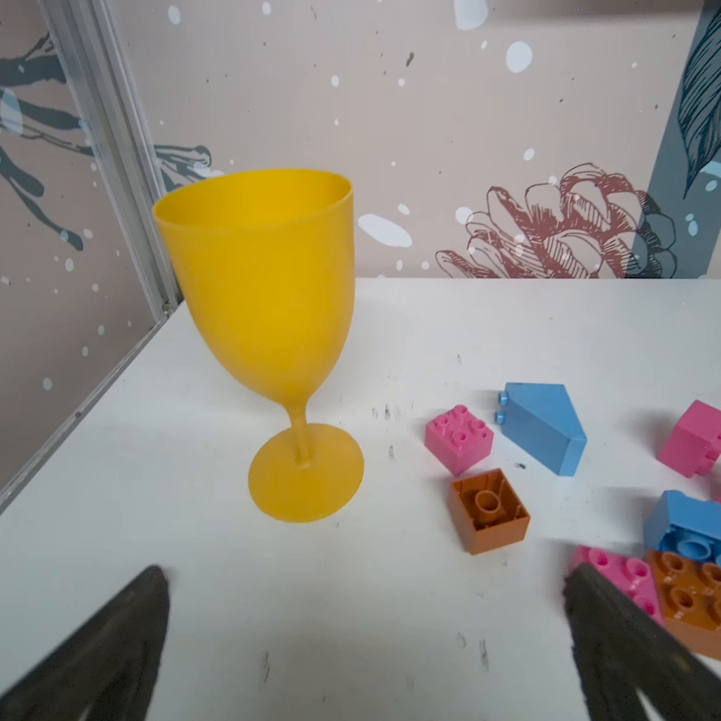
Would denying that the small pink brick located at <702, 434> is to the left of the pink lego located at <458, 437> be a mistake?
[a] no
[b] yes
[a] no
When the small pink brick located at <702, 434> and the pink lego located at <458, 437> are slid together sideways, which edge of the small pink brick located at <702, 434> makes contact, left or right?
[a] right
[b] left
[b] left
